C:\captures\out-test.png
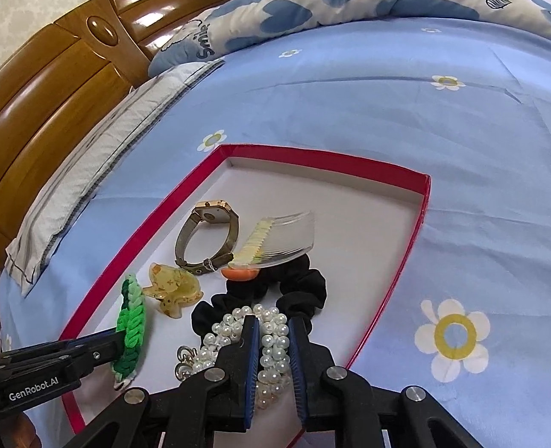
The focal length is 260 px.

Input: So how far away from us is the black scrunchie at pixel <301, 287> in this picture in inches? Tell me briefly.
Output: The depth is 6 inches.
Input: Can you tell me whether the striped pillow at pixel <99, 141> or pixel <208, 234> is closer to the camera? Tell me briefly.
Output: Pixel <208, 234> is the nearer one.
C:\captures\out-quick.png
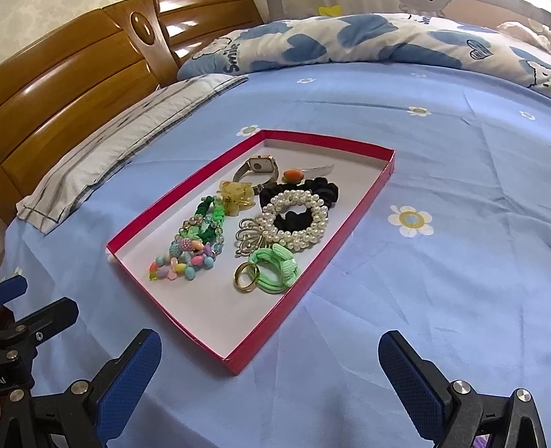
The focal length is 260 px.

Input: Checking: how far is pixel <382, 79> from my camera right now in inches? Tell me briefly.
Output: Estimated at 22 inches.
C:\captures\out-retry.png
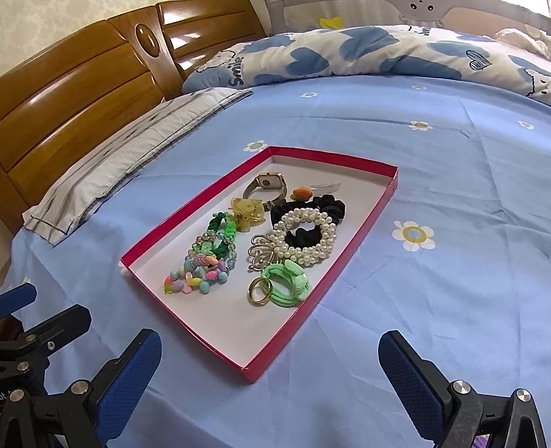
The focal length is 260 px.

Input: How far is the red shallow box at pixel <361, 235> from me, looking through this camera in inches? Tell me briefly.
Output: I'd estimate 9 inches.
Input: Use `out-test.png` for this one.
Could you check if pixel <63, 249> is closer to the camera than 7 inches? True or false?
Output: False
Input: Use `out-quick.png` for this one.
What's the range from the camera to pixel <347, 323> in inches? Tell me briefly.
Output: Looks like 7 inches.
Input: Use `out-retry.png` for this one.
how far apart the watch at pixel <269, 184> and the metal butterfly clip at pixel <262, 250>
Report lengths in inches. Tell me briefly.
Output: Looks like 5 inches.
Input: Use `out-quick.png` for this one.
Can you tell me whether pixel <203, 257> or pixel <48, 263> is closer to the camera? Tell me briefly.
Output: I'd say pixel <203, 257>.
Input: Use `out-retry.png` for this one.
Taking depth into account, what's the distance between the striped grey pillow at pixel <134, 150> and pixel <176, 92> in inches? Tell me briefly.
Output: Roughly 25 inches.
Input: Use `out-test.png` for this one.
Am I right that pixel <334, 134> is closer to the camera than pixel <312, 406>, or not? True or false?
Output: False
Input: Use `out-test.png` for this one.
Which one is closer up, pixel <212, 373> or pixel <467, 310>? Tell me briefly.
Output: Pixel <212, 373>, by the look of it.
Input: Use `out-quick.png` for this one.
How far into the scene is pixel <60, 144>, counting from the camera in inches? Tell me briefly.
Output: Estimated at 26 inches.
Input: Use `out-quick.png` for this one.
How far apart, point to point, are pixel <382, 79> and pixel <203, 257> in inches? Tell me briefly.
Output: My estimate is 25 inches.
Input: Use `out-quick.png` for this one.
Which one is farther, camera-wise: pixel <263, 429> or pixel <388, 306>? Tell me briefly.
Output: Probably pixel <388, 306>.
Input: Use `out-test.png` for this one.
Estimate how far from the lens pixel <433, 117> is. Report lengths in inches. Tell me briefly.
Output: Looks like 8 inches.
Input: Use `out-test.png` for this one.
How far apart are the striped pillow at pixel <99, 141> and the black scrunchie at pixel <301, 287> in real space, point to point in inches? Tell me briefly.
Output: Just about 22 inches.
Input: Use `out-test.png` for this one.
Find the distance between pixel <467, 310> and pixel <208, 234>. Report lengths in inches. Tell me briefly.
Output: It comes to 8 inches.
